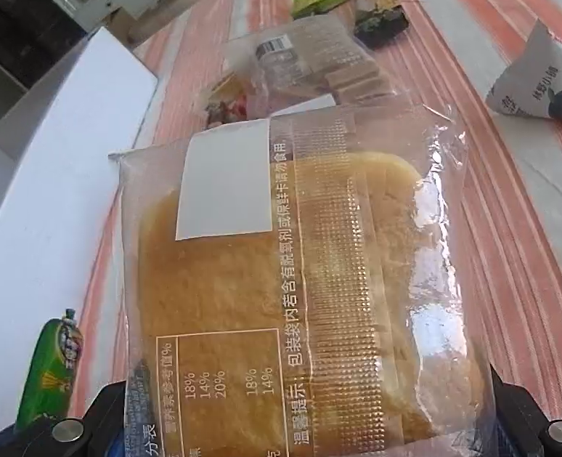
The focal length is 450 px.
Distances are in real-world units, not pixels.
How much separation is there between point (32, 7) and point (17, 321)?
3.36 m

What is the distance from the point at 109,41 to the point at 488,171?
426mm

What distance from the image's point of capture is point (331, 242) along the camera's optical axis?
76 mm

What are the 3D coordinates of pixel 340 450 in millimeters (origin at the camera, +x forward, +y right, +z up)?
(67, 9, -36)

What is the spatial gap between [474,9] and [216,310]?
0.948 ft

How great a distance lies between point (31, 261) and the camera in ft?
1.04

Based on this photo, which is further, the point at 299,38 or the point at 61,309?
the point at 61,309

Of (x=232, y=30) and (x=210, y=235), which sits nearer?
(x=210, y=235)

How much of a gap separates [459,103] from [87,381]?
31.1 centimetres

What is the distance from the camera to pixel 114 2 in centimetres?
269.1

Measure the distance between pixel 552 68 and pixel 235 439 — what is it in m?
0.19

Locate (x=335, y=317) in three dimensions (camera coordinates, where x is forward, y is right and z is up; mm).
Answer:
(71, 9, -14)

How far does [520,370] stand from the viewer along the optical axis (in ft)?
0.48

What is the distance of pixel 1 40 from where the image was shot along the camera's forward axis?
9.277 ft

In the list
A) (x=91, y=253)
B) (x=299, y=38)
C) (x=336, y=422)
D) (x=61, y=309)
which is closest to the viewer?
(x=336, y=422)

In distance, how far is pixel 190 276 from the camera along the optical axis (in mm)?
78

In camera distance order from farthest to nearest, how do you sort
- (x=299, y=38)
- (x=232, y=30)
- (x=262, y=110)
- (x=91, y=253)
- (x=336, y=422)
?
(x=232, y=30)
(x=91, y=253)
(x=299, y=38)
(x=262, y=110)
(x=336, y=422)

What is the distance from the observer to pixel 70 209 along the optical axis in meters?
0.36

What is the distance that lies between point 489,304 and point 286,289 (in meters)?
0.13

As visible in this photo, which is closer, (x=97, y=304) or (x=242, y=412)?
(x=242, y=412)

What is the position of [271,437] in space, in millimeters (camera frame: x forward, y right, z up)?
(67, -2, -34)

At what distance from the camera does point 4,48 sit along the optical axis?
9.473ft

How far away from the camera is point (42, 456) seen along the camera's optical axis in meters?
0.06
